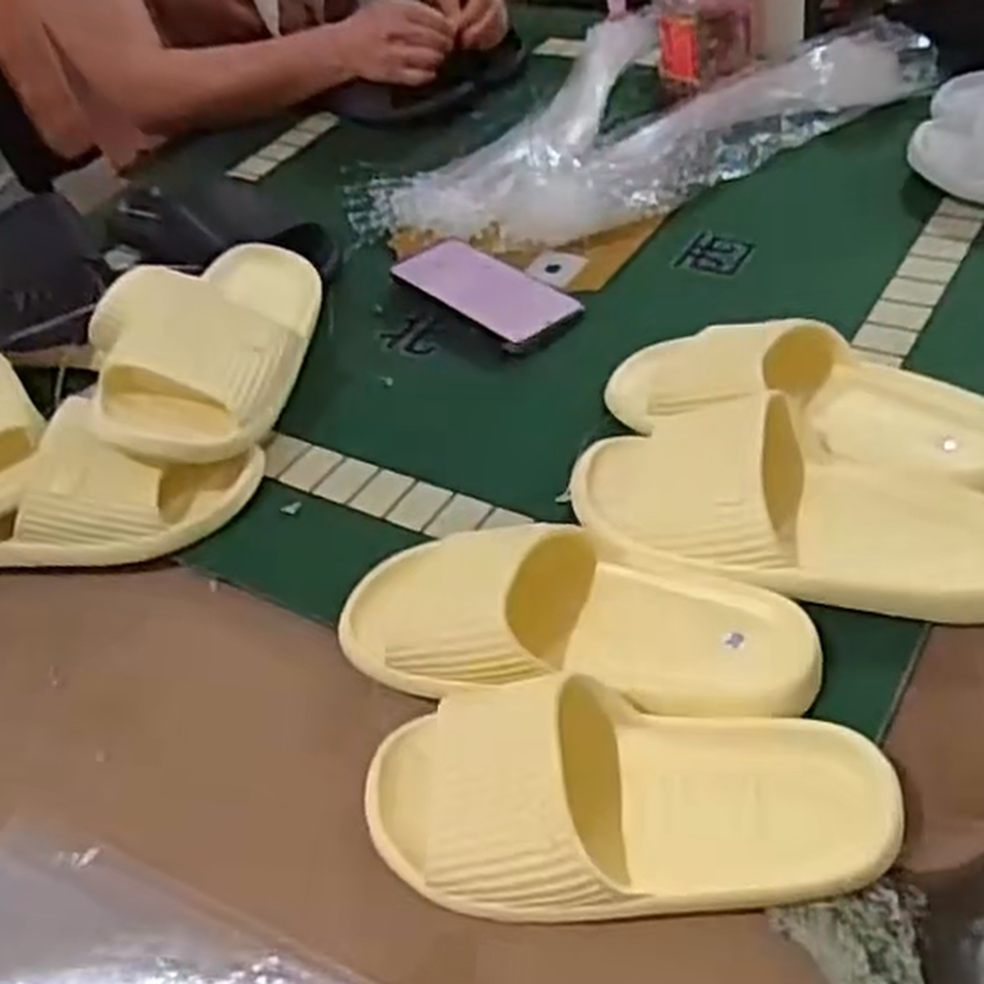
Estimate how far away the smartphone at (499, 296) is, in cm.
82.3
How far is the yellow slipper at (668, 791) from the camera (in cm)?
48.0
